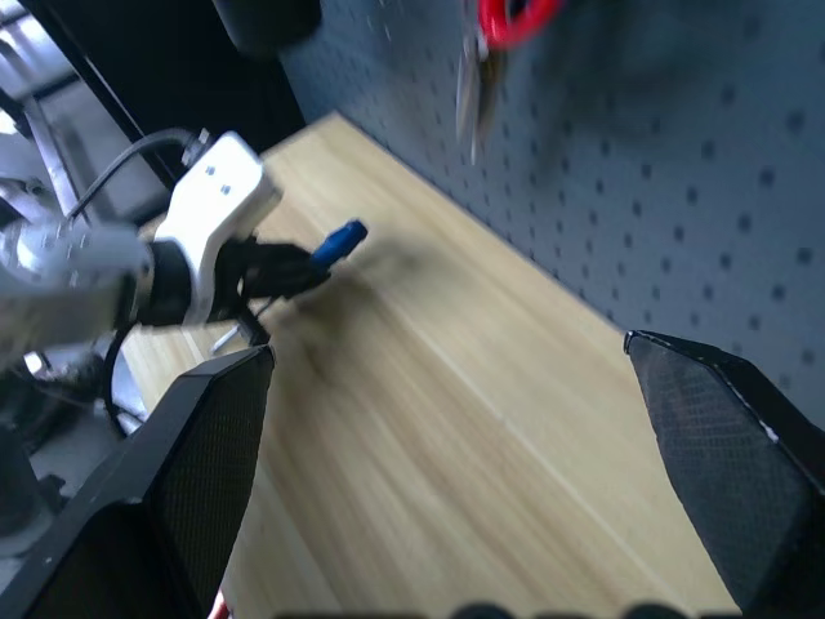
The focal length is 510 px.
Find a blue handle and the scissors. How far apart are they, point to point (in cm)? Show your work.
Blue handle: pixel (344, 239), depth ≈ 37.6 cm
Scissors: pixel (496, 26), depth ≈ 19.5 cm
Gap across the image ≈ 9.9 cm
Depth gap = 37.6 − 19.5 = 18.1 cm
Distance = √(gap across the image² + depth gap²) = √(9.9² + 18.1²) = 20.6 cm
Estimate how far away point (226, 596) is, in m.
0.286
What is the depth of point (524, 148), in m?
0.298
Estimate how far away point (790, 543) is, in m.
0.062
